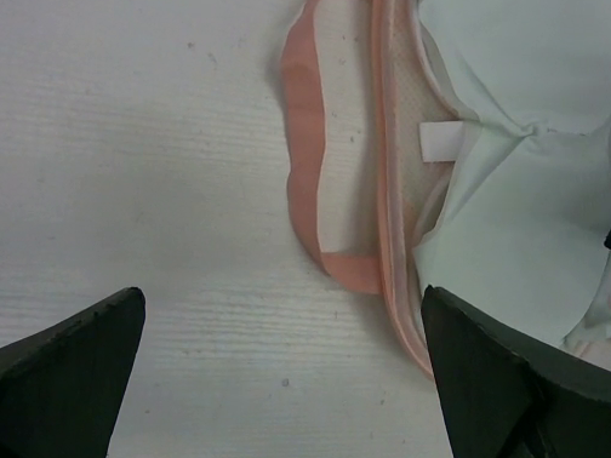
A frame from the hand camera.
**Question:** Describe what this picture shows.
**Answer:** A pale mint and pink garment that looks like a bra, with a pink strap and a white tag, lies on a light wood-grain surface between two dark gripper fingers.

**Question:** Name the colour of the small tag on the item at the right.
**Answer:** White

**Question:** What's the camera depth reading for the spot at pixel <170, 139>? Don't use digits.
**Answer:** Nine inches.

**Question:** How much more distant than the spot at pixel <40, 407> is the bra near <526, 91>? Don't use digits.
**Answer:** Seven inches.

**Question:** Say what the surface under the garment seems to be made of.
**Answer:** Wood, or a wood-look laminate

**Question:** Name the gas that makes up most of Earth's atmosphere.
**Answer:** Nitrogen

